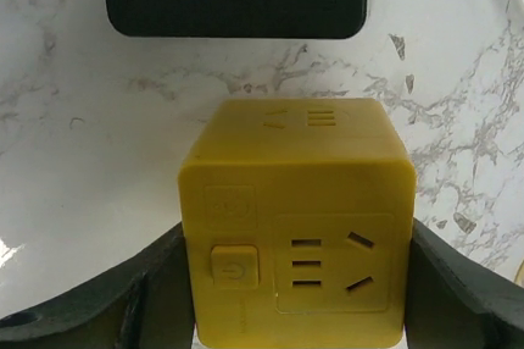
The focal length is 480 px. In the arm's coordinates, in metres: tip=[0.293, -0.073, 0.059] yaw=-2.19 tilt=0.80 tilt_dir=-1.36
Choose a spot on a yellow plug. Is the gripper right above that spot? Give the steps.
Yellow plug: pixel (299, 188)
Spot straight below the gripper: (299, 231)
Offset right in the picture ≈ -0.015 m
Offset up in the picture ≈ 0.025 m
Picture right, in the arm's axes = (cos(yaw), sin(yaw)) = (cos(-2.19), sin(-2.19)) = (-0.580, -0.814)
Picture up, in the arm's axes = (-sin(yaw), cos(yaw)) = (0.814, -0.580)
Move = offset right · picture right + offset up · picture up = -0.015 · (-0.580, -0.814) + 0.025 · (0.814, -0.580) = (0.029, -0.002) m
Goal = tip + move = (0.293, -0.073) + (0.029, -0.002) = (0.322, -0.075) m
Distance to move = √(0.029² + (-0.002)²) = 0.029 m
Lined up (within 0.02 m)? 0.029 ≥ 0.02, so no
